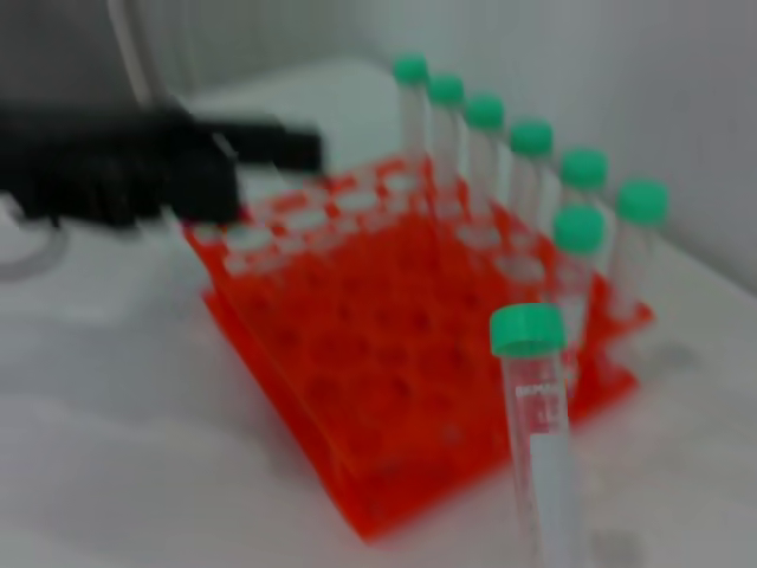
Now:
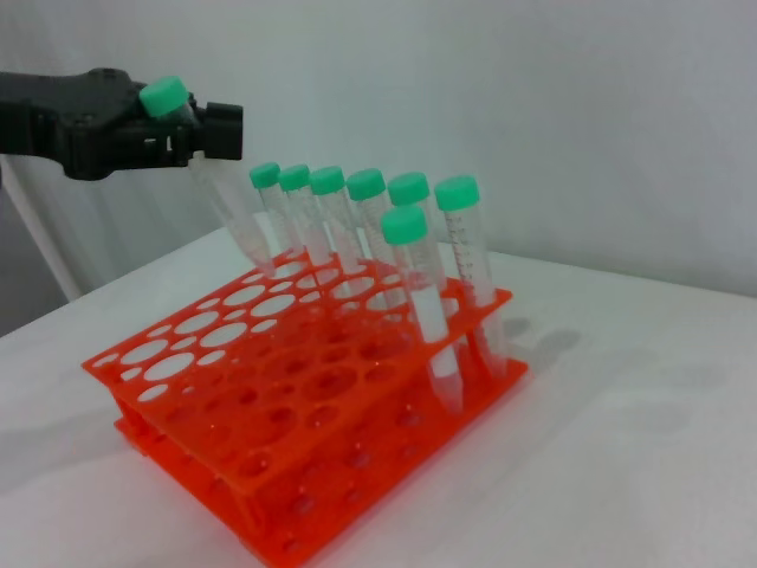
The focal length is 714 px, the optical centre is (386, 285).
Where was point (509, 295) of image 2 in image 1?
[650, 314]
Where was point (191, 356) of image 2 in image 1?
[295, 260]
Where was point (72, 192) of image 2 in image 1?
out of view
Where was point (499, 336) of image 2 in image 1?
[621, 343]
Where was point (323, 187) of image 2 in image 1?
[478, 119]
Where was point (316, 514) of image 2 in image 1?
[399, 479]
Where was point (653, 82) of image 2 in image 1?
out of view
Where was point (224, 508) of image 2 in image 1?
[306, 437]
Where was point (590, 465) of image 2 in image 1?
[681, 513]
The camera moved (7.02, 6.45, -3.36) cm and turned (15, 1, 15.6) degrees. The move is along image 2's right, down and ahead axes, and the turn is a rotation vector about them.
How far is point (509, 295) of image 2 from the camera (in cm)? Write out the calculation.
Match in image 1: (650, 314)
Lens distortion: small
Without the rotation = (650, 314) rotated by (-15, -1, -15.6) degrees = (668, 430)
Shift in x = 668 - 509 = 159 px
Pixels from centre = 668 - 386 = 282 px
Depth = (focal length × move right - pixels from centre × move ahead) / shift = (714 × 7.02 - 282 × (-3.36)) / 159 = (5012.28 - (-947.52)) / 159 = 5959.8 / 159 = 37.5 cm
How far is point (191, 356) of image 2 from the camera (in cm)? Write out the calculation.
Match in image 1: (295, 260)
Lens distortion: small
Without the rotation = (295, 260) rotated by (-15, -1, -15.6) degrees = (302, 476)
Shift in y = 476 - 356 = 120 px
Pixels from centre = 476 - 285 = 191 px
Depth = (focal length × move down - pixels from centre × move ahead) / shift = (714 × 6.45 - 191 × (-3.36)) / 120 = (4605.3 - (-641.76)) / 120 = 5247.06 / 120 = 43.7 cm
